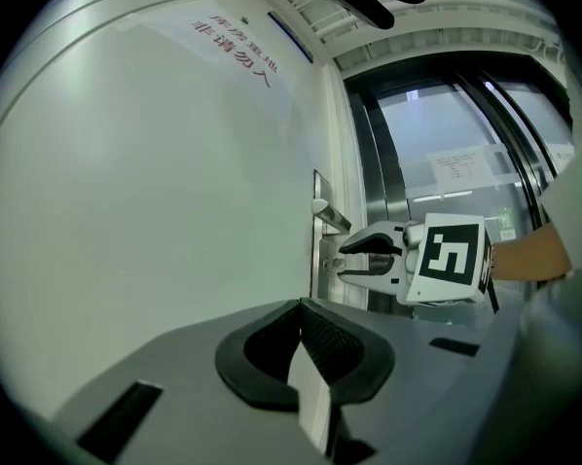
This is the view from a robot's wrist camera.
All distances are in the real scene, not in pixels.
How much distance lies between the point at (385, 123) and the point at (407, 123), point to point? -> Approximately 13.2 centimeters.
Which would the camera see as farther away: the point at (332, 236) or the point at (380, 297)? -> The point at (380, 297) lies farther out.
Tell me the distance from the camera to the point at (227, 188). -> Looks like 14.7 centimeters.
